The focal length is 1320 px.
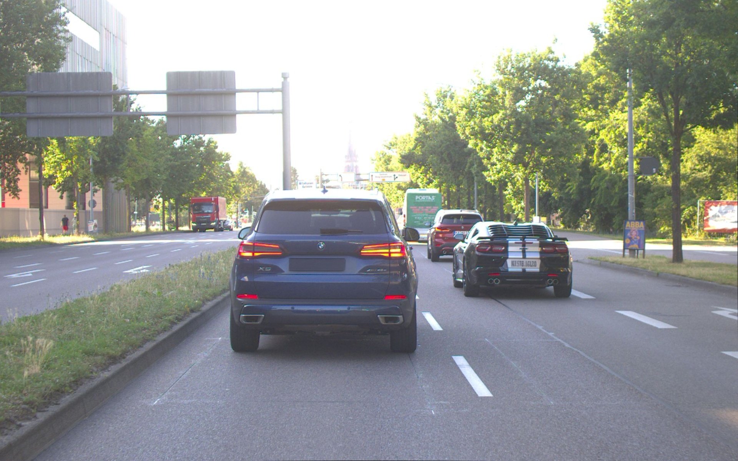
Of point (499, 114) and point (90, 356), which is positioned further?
point (499, 114)

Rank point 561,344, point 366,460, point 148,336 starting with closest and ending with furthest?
point 366,460 → point 148,336 → point 561,344

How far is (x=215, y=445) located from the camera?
863 centimetres

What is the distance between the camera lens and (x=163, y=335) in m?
13.7

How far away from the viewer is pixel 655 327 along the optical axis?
17.6 metres

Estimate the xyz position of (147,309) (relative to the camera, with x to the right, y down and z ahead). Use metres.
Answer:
(-2.77, 1.05, 16.64)

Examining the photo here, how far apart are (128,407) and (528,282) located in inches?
498

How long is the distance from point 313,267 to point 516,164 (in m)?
53.8

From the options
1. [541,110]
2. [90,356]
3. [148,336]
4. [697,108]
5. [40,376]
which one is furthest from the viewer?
[541,110]

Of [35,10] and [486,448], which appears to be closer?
[486,448]

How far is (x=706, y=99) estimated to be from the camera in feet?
109

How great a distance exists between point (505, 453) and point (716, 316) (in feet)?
39.2

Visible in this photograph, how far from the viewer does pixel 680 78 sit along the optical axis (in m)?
33.6

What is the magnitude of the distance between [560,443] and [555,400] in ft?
7.14

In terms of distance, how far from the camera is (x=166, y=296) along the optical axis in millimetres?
19207

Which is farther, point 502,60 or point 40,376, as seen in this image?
point 502,60

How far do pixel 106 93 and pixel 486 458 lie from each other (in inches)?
2182

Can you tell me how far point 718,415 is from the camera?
10.0 meters

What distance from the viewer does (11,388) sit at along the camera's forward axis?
9192 millimetres

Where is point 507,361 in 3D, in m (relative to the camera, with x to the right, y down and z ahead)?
(1.47, 1.40, 13.66)

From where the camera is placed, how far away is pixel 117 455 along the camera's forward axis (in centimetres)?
823

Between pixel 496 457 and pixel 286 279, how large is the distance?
475 cm

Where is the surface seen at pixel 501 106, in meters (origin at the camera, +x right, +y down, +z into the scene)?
(6.57, -5.80, 64.25)
